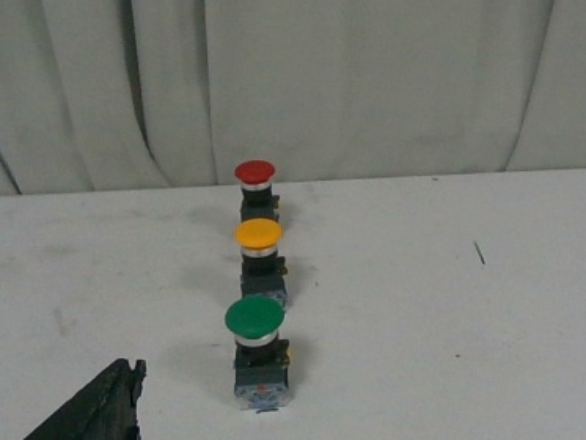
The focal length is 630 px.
Right now, the green button at pixel <255, 316> is 320 millimetres from the gripper tips.
